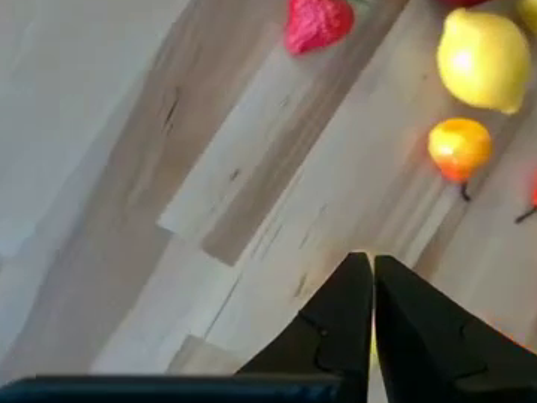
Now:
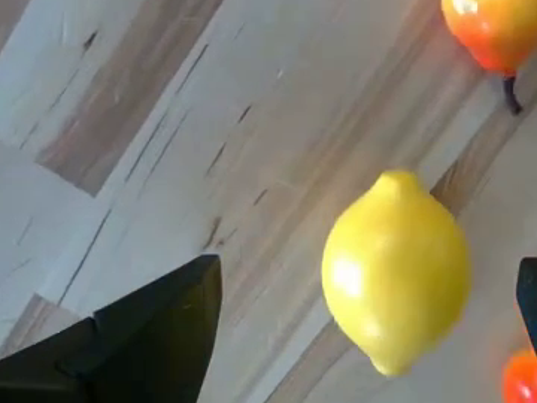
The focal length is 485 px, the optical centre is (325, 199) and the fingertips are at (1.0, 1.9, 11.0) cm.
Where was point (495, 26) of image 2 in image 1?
[460, 161]
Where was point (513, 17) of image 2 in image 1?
[468, 157]
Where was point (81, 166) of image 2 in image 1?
[224, 249]
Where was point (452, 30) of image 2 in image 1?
[436, 161]
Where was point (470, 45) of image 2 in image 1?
[443, 168]
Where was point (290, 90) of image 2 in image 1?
[346, 196]
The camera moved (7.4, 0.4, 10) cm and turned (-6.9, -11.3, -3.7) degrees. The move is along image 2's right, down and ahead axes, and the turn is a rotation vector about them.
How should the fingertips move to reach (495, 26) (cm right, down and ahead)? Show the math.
Match in image 1: (460, 161)
Lens distortion: small
Without the rotation = (460, 161) rotated by (6.9, 11.3, 3.7) degrees = (578, 109)
Parallax in x = 578 − 495 = 83 px
Pixels from centre = 578 − 325 = 253 px
Depth = (focal length × move right − pixels from centre × move ahead) / parallax = (485 × 7.4 − 253 × 10) / 83 = (3589 − 2530) / 83 = 1059 / 83 = 12.8 cm
Right of the camera = (x − centre x) × depth / focal length = (495 − 325) × 12.8 / 485 = 4.5 cm
Down from the camera = (y − centre y) × depth / focal length = (26 − 199) × 12.8 / 485 = -4.6 cm
From the fingertips = (right, down, depth) − fingertips = (4.5, -4.6, 12.8) − (1.0, 1.9, 11.0) = (3.5, -6.5, 1.8) cm
Between the fingers? no
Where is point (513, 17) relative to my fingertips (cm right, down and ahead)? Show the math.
Match in image 1: (468, 157)
Lens distortion: small
Without the rotation = (468, 157) rotated by (6.9, 11.3, 3.7) degrees = (588, 105)
Parallax in y = 105 − 17 = 88 px
Pixels from centre = 105 − 199 = -94 px
Depth = (focal length × move down − pixels from centre × move ahead) / parallax = (485 × 0.4 − (-94) × 10) / 88 = (194 − (-940)) / 88 = 1134 / 88 = 12.9 cm
Right of the camera = (x − centre x) × depth / focal length = (513 − 325) × 12.9 / 485 = 5.0 cm
Down from the camera = (y − centre y) × depth / focal length = (17 − 199) × 12.9 / 485 = -4.8 cm
From the fingertips = (right, down, depth) − fingertips = (5.0, -4.8, 12.9) − (1.0, 1.9, 11.0) = (4.0, -6.7, 1.9) cm
Between the fingers? no
